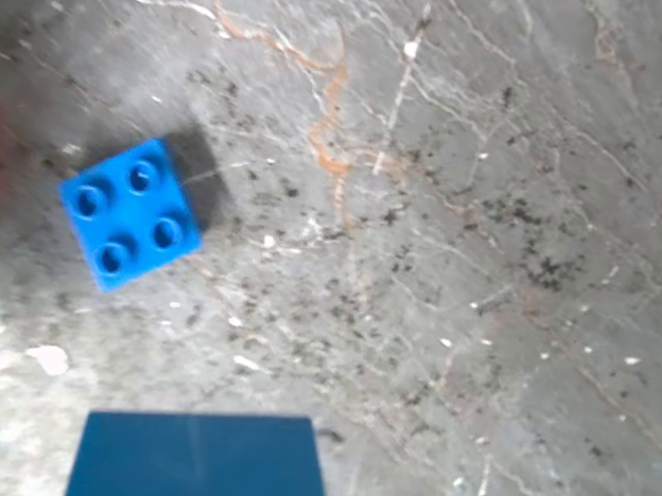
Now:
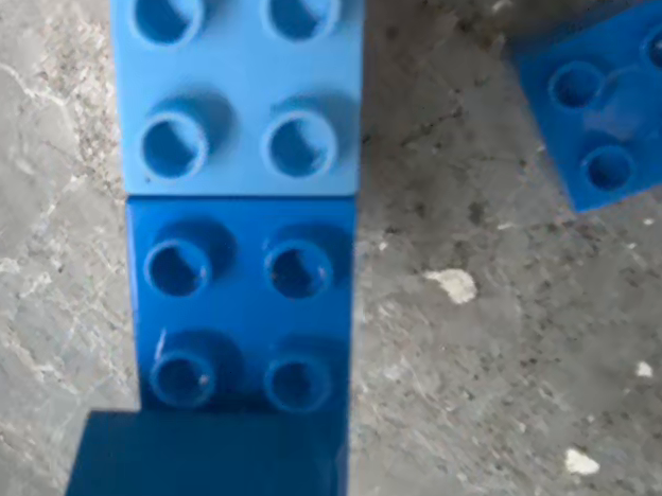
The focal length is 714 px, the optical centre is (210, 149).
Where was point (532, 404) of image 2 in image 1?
hidden
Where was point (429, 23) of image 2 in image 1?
[24, 160]
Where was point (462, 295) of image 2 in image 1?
[56, 367]
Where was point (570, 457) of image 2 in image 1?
out of view
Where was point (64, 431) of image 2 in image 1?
out of view
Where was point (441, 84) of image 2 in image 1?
[33, 203]
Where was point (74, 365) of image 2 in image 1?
out of view
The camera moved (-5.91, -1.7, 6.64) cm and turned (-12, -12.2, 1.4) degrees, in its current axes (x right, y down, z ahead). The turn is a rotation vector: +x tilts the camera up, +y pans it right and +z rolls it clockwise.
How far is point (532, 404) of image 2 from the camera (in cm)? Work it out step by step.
Match in image 1: hidden, so can't triangulate
Depth ≈ 17.3 cm
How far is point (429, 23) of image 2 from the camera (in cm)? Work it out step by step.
Match in image 1: (24, 160)
Lens distortion: small, but non-square pixels can throw off triangulation
Depth ≈ 15.8 cm
